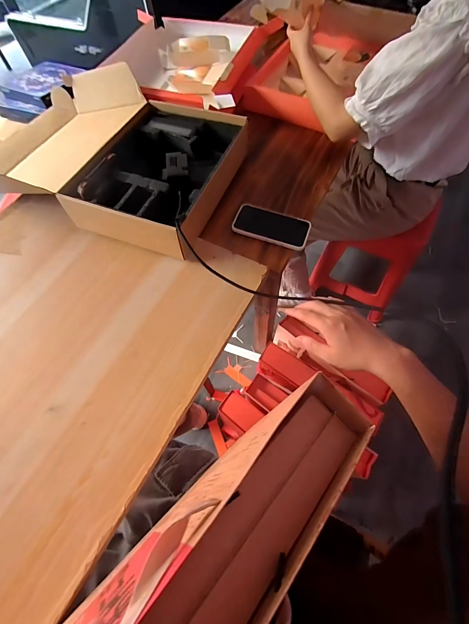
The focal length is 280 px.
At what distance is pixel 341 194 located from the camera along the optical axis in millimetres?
871

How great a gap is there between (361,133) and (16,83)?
1.866 m

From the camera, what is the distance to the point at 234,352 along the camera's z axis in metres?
1.243

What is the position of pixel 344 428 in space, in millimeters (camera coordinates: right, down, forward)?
(117, 124, 302)

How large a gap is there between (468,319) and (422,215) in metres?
0.657

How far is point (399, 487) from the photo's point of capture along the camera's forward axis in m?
0.909

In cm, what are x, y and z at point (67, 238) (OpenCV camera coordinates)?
(-35.4, -15.7, 60.1)

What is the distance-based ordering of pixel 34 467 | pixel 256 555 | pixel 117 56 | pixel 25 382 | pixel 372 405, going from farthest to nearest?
pixel 117 56
pixel 372 405
pixel 25 382
pixel 34 467
pixel 256 555

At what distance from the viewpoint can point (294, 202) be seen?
63.2 cm

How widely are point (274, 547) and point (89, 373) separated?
0.385m

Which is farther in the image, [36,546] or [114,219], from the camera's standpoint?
[114,219]

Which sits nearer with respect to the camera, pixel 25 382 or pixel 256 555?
pixel 256 555

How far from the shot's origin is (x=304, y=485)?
252 millimetres

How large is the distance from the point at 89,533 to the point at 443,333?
1.414 metres

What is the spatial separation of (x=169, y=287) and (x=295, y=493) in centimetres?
39.8

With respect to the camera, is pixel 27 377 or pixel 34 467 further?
pixel 27 377

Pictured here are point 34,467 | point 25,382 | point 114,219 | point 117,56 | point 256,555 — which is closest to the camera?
point 256,555

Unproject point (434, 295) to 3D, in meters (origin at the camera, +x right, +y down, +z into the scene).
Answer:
(0.895, -0.072, 1.266)

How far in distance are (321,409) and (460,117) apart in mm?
694

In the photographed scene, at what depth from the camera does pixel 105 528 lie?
0.377m

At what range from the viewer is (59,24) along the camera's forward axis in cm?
160.6

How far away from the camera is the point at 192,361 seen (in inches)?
18.73

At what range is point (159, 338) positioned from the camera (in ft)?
1.642
